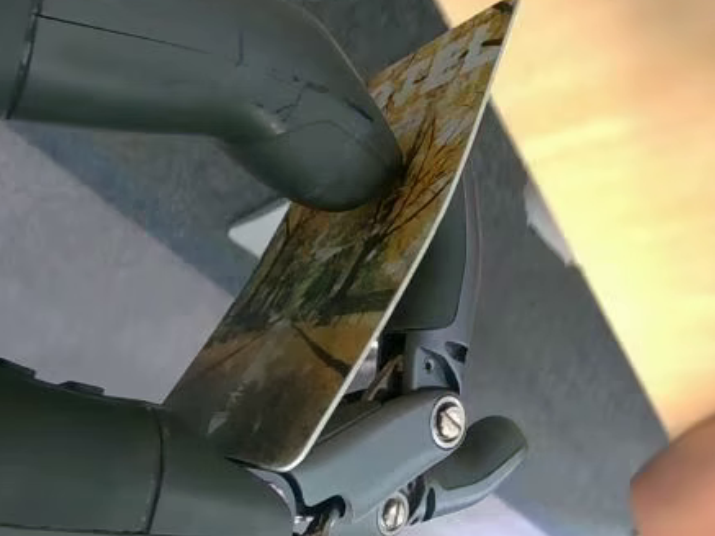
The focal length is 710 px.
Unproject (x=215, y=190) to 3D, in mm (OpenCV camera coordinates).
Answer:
(-300, -164, 1495)

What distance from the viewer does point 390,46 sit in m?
1.170

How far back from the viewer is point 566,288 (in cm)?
167.3

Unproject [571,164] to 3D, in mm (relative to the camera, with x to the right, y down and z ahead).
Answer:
(92, -45, 302)

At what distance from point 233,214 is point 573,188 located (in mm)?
1292

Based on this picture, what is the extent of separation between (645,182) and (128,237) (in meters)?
1.499

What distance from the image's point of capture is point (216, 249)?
1.658 meters

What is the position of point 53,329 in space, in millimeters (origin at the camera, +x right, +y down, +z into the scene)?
(-877, 177, 2035)

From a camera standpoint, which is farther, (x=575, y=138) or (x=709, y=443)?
(x=709, y=443)

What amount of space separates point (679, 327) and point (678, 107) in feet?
0.542

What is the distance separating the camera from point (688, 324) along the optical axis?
0.394 m

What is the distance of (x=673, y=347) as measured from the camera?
41.3 centimetres

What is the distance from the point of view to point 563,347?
188.5 centimetres

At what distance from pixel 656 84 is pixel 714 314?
6.83 inches

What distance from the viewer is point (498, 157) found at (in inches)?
53.07

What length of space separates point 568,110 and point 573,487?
271.1 centimetres

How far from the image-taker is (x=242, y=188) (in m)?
1.480

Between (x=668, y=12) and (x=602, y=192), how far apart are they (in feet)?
0.295

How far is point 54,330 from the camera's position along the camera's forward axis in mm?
2046
